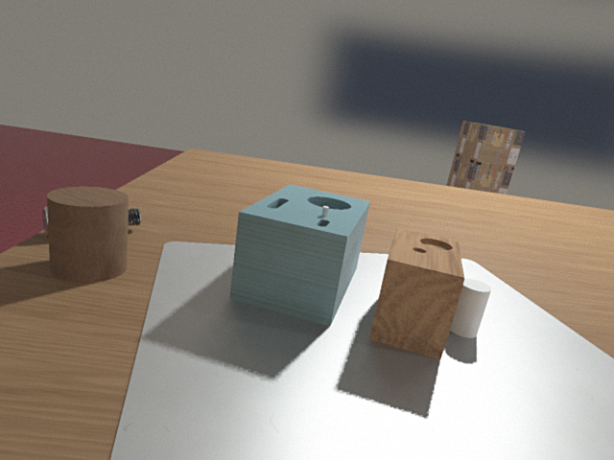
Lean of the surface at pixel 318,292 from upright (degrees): 0
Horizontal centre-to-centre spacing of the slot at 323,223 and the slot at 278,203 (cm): 5.5
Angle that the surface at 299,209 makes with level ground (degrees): 0
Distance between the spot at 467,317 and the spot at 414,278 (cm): 7.8
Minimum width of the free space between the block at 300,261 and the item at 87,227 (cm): 9.8
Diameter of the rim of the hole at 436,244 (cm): 2.7
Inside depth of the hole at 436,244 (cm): 0.5
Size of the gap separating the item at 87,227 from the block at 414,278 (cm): 21.5
